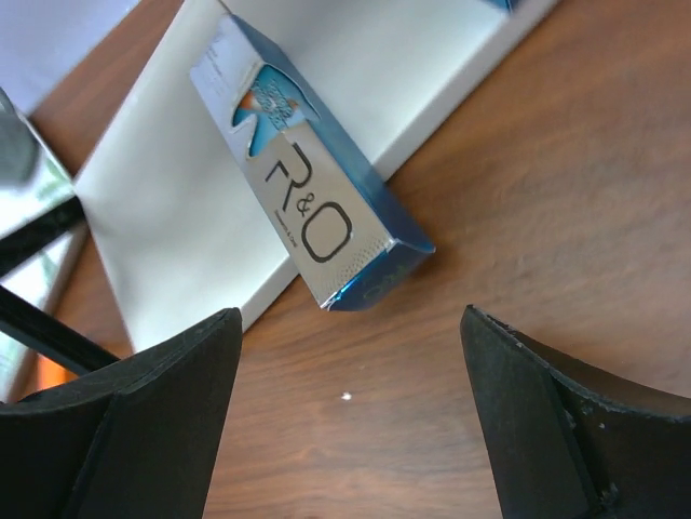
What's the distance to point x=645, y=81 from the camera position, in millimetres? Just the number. 187
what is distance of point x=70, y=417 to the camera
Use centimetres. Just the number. 6.1
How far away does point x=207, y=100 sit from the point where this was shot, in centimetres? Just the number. 24.7
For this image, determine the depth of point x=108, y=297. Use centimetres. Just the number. 40.7
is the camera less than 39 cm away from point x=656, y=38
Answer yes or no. yes
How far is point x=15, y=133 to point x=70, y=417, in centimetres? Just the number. 57.5
